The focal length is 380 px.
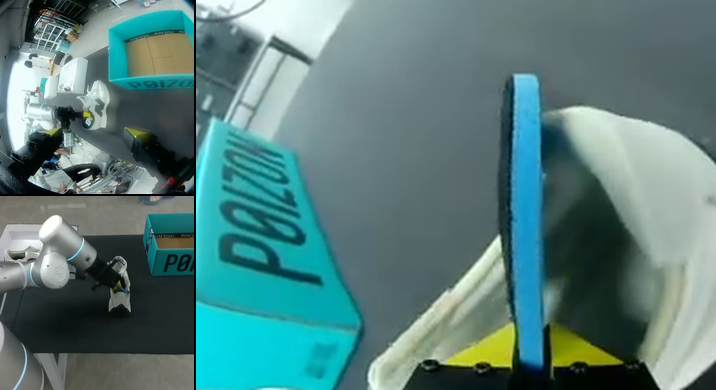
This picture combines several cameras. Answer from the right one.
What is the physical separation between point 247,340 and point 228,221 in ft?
0.41

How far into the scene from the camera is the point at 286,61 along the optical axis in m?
2.61

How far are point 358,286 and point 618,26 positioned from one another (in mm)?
309

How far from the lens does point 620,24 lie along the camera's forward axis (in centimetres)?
22.4

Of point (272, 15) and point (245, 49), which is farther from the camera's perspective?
point (272, 15)

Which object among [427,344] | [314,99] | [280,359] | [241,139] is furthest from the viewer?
[314,99]

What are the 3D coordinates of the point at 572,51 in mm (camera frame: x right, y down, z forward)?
(80, -104, 247)

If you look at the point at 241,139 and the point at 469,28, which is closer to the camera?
the point at 469,28

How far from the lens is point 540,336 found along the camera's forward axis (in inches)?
3.82

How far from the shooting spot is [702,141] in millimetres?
163

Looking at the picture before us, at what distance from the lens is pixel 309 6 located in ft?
8.15

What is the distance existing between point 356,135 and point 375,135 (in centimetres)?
5.2

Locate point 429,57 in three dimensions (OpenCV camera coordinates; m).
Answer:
(-0.032, -0.143, 0.382)

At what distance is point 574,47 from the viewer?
0.809 feet

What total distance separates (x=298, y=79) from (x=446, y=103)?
9.348ft

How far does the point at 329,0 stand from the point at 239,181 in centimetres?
270.3

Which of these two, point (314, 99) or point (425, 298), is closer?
point (425, 298)

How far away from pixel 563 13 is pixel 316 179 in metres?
0.37

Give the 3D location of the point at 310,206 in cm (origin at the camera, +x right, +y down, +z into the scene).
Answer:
(-19.0, 1.6, 46.7)

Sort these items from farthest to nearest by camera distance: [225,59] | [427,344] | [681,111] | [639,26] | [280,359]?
[225,59] > [280,359] > [639,26] > [681,111] > [427,344]

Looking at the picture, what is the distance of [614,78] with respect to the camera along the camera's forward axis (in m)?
0.21

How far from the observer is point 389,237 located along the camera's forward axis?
1.066 feet

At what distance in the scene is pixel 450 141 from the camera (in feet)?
1.00
